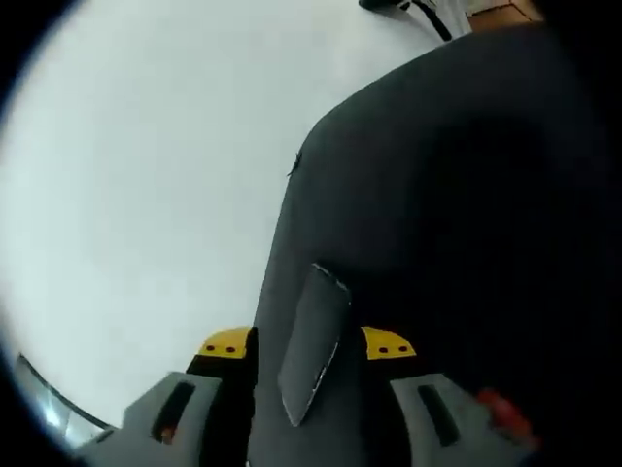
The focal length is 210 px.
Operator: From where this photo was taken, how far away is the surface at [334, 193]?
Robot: 20.4 cm
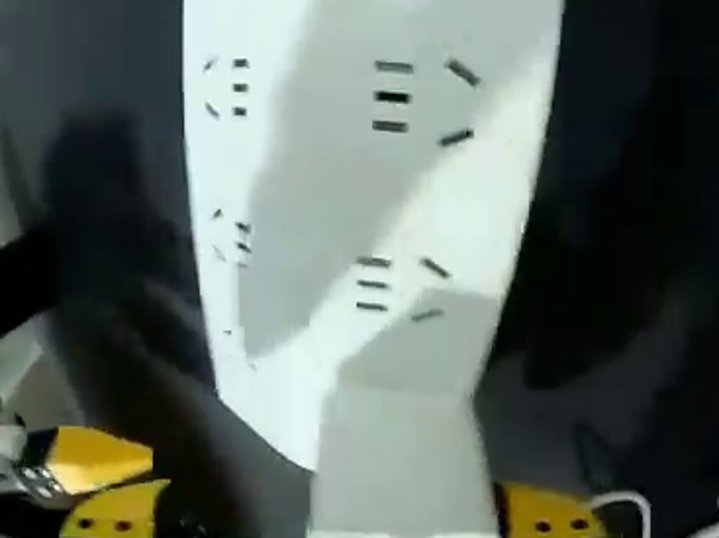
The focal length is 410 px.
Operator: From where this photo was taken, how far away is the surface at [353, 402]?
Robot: 11.3 cm
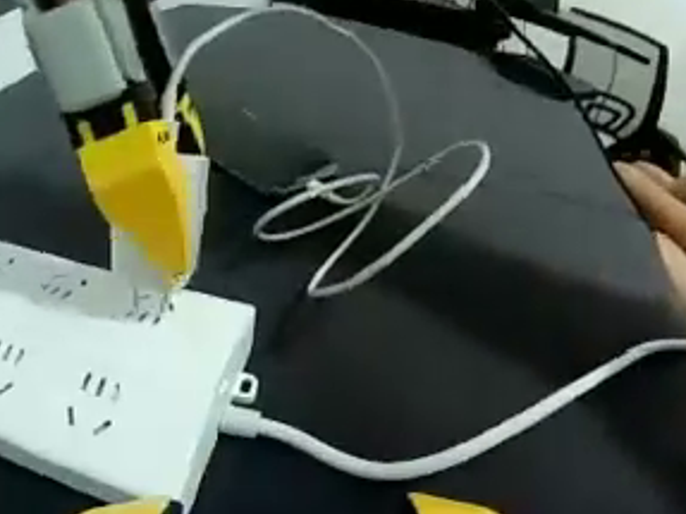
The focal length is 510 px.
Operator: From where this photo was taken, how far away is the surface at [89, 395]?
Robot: 16.1 cm
